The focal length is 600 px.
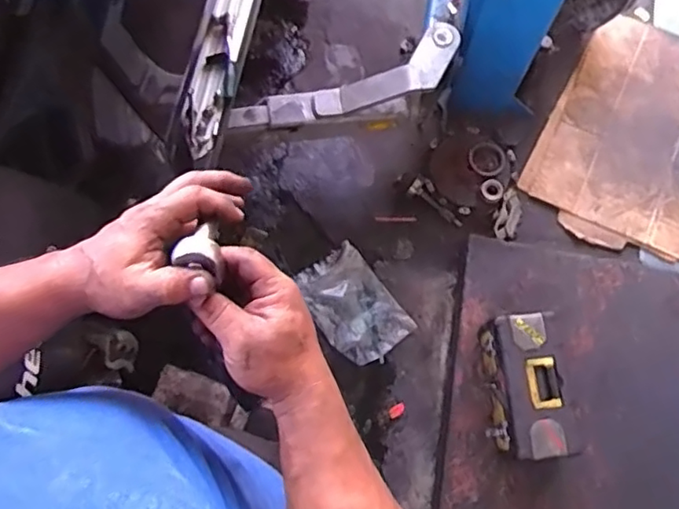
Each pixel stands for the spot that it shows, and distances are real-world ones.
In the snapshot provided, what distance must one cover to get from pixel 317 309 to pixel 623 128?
1135mm

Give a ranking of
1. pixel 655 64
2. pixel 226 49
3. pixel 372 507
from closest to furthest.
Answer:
pixel 372 507
pixel 226 49
pixel 655 64

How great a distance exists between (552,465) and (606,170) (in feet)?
3.049

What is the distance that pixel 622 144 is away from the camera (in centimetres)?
191.2

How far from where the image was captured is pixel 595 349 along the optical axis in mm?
1665

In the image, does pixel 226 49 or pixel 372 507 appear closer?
pixel 372 507

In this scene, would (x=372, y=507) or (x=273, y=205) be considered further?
(x=273, y=205)

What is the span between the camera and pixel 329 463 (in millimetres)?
434

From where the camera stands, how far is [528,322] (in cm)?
151.1

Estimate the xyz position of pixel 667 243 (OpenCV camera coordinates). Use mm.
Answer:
(1003, -35, 1842)

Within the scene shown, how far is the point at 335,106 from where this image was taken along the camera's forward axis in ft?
5.288

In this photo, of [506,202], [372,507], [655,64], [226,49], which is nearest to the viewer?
[372,507]

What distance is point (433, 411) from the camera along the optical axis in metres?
1.684

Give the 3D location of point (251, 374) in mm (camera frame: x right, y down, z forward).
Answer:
(-63, 86, 431)

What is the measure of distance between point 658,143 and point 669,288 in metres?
0.511

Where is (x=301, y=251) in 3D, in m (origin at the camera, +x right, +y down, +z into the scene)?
(-0.119, -0.009, 1.883)

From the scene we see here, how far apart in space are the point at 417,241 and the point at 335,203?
0.282 metres

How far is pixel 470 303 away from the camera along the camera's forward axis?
5.635ft

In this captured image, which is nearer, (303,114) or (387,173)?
(303,114)

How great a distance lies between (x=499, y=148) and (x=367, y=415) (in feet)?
3.007

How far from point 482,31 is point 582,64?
2.048 ft

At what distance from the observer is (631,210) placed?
6.131ft

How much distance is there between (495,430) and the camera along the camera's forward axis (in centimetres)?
153.9
